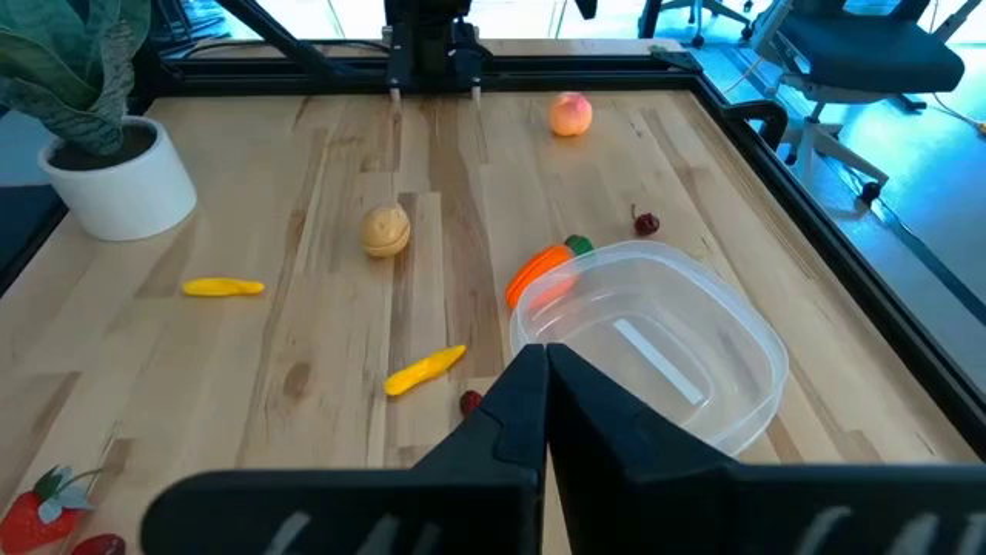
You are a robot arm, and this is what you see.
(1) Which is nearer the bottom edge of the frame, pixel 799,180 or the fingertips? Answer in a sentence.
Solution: The fingertips are nearer the bottom of the frame than pixel 799,180.
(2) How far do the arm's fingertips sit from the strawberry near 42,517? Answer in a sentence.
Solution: It measures 0.33 m.
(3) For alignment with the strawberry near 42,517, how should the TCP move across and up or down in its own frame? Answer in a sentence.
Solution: Move 0.26 m to the left and 0.16 m down.
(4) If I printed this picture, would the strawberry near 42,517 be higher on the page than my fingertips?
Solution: No.
